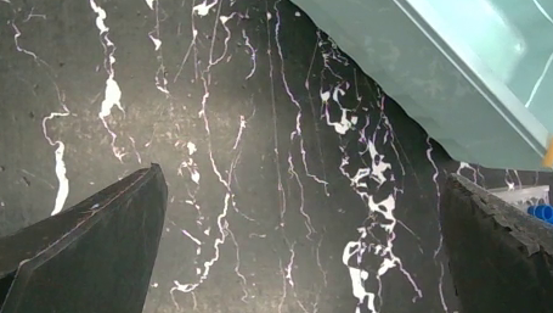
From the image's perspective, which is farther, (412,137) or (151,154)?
(412,137)

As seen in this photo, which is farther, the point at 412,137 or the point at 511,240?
the point at 412,137

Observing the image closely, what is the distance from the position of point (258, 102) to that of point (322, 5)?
0.304 feet

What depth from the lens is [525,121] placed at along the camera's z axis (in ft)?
1.146

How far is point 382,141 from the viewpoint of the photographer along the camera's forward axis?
469 mm

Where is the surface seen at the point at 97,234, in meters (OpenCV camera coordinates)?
(-0.035, 0.015, 0.106)

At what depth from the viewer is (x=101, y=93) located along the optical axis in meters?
0.381

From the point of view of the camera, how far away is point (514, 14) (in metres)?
0.516

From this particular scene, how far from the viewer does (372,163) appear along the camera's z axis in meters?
0.464

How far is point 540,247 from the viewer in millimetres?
87

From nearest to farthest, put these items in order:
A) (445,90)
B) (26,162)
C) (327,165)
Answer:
(26,162)
(445,90)
(327,165)

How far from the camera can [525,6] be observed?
50.5 centimetres

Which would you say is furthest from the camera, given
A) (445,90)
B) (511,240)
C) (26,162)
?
(445,90)

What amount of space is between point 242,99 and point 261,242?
114mm

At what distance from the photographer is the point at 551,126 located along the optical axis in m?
0.439

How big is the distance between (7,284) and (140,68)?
33.2 centimetres

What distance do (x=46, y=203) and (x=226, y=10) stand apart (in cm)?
19.5

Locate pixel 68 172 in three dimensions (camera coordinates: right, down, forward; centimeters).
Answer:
(-14.2, 1.0, 37.0)

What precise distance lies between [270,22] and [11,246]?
36.5 centimetres

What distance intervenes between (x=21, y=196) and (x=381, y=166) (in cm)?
28.5

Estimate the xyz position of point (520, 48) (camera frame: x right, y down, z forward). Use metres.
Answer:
(0.256, -0.113, 0.528)

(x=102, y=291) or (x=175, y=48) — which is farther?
(x=175, y=48)

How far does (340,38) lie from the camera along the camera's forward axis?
430mm
